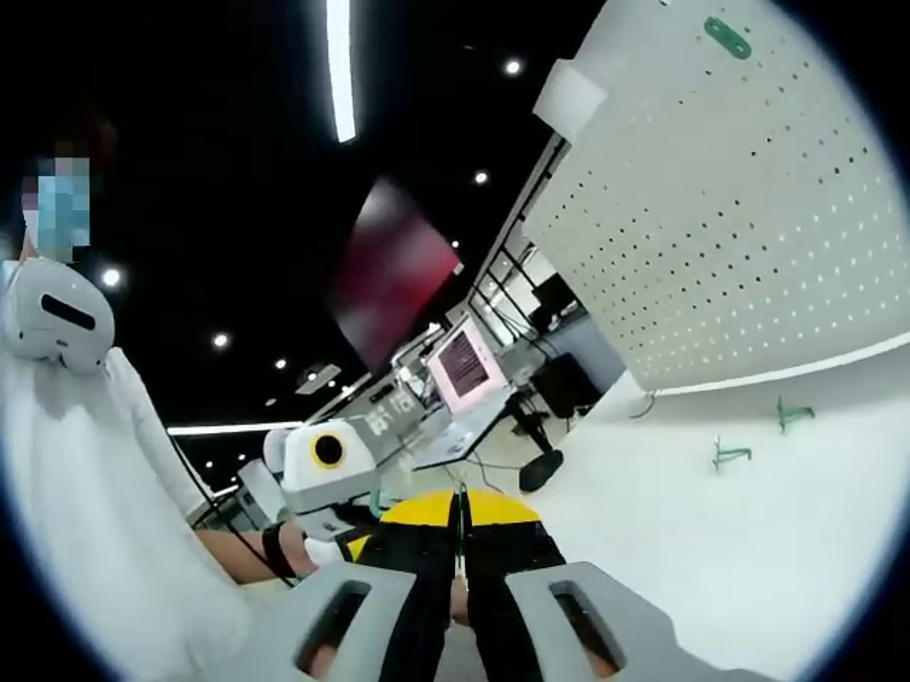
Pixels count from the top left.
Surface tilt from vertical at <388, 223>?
About 3 degrees.
